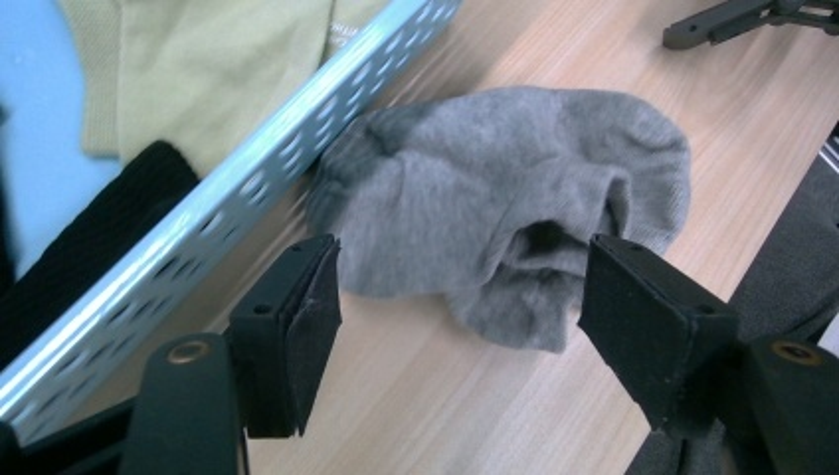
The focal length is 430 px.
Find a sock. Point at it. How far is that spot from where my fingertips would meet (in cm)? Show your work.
Where the fingertips would meet: pixel (456, 266), depth: about 11.4 cm
Sock: pixel (495, 208), depth: about 15.3 cm
Forward = object depth - fingertip depth = 15.3 - 11.4 = 3.9 cm
Right of the fingertips: about 1.7 cm
Down from the fingertips: about -1.8 cm
Distance = sqrt(forward^2 + right^2 + down^2) = sqrt(3.9^2 + 1.7^2 + (-1.8)^2) = 4.6 cm
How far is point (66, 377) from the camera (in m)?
0.100
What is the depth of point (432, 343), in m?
0.177
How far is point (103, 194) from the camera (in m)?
0.142
